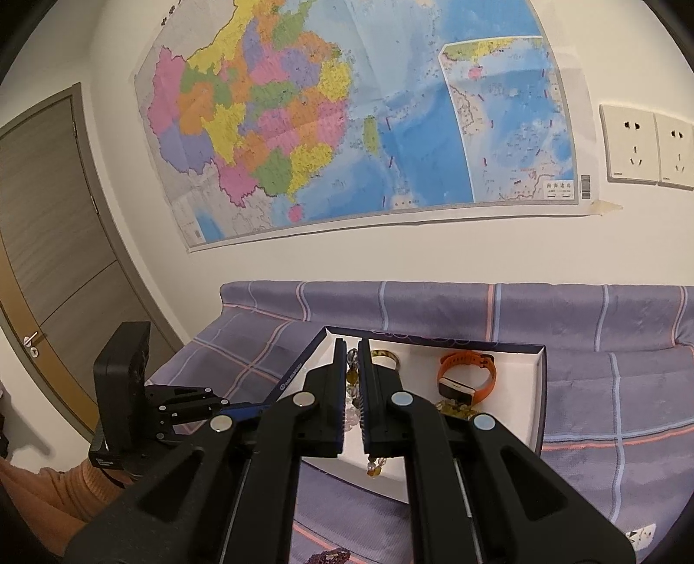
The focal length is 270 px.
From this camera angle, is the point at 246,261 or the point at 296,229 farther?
the point at 246,261

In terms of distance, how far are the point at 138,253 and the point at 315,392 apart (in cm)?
155.5

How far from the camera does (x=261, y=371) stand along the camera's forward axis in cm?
38.5

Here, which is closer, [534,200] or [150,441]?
[150,441]

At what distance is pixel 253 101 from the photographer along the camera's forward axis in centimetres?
33.4

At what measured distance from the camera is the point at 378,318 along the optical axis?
42.9 cm

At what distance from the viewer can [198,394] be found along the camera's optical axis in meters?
0.21

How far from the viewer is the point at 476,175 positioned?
10.38 inches

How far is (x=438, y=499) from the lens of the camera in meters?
0.04

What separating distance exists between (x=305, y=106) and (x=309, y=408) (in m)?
0.36

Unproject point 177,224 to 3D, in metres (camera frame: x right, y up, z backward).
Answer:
(-0.537, 0.170, -0.692)

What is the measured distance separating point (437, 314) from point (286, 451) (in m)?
0.34

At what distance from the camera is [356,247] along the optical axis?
411 millimetres

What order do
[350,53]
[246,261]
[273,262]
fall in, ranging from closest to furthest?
[350,53] → [273,262] → [246,261]

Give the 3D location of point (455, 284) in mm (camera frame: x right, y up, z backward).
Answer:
(147, -7, -351)

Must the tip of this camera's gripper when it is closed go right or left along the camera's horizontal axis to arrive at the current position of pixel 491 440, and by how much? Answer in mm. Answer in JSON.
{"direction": "right", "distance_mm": 38}

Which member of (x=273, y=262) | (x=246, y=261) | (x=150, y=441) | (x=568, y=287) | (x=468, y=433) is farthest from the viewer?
(x=246, y=261)

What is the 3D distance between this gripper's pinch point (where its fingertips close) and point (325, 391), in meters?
0.04

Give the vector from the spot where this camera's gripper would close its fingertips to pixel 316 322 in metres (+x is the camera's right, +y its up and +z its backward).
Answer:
(-0.058, -0.038, -0.325)

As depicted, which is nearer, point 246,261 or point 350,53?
point 350,53

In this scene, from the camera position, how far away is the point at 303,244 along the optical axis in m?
0.46

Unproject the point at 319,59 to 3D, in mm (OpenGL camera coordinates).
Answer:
(-39, 284, -255)

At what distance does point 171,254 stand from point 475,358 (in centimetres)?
101.2

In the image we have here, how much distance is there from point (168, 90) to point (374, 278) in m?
0.65

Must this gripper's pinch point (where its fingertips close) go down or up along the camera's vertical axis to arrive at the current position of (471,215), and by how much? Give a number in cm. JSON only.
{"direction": "up", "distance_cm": 11.5}

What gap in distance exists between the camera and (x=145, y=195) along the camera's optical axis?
72.8 centimetres

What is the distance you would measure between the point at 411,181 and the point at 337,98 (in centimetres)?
14.4
